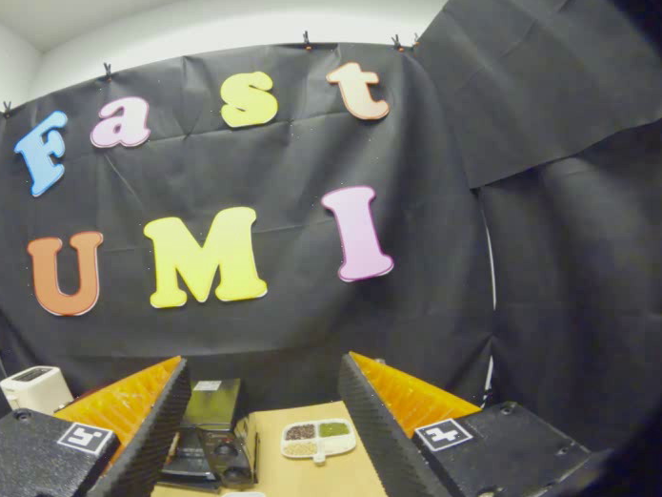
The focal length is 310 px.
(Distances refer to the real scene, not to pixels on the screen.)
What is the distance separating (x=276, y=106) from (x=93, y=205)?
73.8 cm

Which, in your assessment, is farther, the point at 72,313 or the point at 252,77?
the point at 252,77

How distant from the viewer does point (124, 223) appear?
2.604ft

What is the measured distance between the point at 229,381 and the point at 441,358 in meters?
0.721

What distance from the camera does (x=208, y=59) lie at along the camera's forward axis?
35.50 inches

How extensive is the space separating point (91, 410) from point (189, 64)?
1.265m

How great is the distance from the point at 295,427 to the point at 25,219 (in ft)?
3.624

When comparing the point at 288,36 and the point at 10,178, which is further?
the point at 288,36

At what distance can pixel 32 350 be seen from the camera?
567mm

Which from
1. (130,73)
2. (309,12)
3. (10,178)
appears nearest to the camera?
(10,178)

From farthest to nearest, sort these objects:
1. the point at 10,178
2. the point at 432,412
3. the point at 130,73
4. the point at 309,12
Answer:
the point at 309,12 → the point at 130,73 → the point at 10,178 → the point at 432,412

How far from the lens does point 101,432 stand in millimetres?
55

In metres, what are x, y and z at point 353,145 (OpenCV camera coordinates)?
(0.090, -0.384, 0.979)

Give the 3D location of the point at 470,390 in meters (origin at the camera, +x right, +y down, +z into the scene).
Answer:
(0.572, 0.599, 0.980)

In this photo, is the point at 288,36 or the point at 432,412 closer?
the point at 432,412

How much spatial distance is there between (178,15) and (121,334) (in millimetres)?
1681

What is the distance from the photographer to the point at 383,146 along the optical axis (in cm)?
98.0

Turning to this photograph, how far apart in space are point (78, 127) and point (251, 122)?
2.159 ft

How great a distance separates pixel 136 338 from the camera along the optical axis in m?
0.745

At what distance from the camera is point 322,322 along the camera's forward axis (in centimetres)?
89.1

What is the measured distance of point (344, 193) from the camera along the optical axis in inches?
37.25

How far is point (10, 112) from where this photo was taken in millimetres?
566

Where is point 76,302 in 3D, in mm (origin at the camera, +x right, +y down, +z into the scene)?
(-776, 209, 703)
